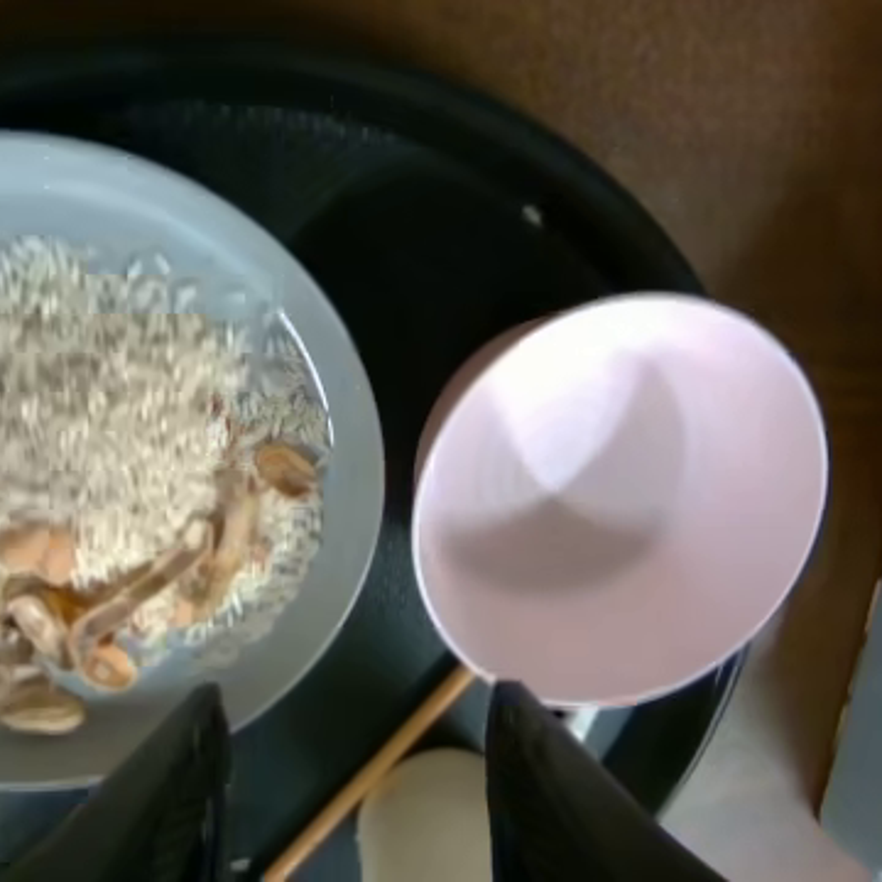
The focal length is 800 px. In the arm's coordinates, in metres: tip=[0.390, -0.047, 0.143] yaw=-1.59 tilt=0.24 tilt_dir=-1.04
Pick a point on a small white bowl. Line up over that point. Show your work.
Small white bowl: pixel (621, 513)
Where the gripper would land: (258, 400)
Error right in the picture ≈ 0.122 m
Error up in the picture ≈ -0.047 m
Picture right, in the arm's axes = (cos(yaw), sin(yaw)) = (cos(-1.59), sin(-1.59)) = (-0.019, -1.000)
Picture up, in the arm's axes = (-sin(yaw), cos(yaw)) = (1.000, -0.019)
Move = error right × picture right + error up × picture up = 0.122 × (-0.019, -1.000) + (-0.047) × (1.000, -0.019) = (-0.049, -0.121) m
Target = tip + move = (0.390, -0.047) + (-0.049, -0.121) = (0.341, -0.168) m
Distance to move = √((-0.049)² + (-0.121)²) = 0.131 m
Lined up already (within 0.02 m)? 0.131 ≥ 0.02, so no
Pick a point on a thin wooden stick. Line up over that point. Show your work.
Thin wooden stick: pixel (376, 765)
Where the gripper would land: (258, 400)
Error right in the picture ≈ 0.038 m
Error up in the picture ≈ -0.141 m
Picture right, in the arm's axes = (cos(yaw), sin(yaw)) = (cos(-1.59), sin(-1.59)) = (-0.019, -1.000)
Picture up, in the arm's axes = (-sin(yaw), cos(yaw)) = (1.000, -0.019)
Move = error right × picture right + error up × picture up = 0.038 × (-0.019, -1.000) + (-0.141) × (1.000, -0.019) = (-0.142, -0.035) m
Target = tip + move = (0.390, -0.047) + (-0.142, -0.035) = (0.248, -0.082) m
Distance to move = √((-0.142)² + (-0.035)²) = 0.146 m
Lined up already (within 0.02 m)? 0.146 ≥ 0.02, so no
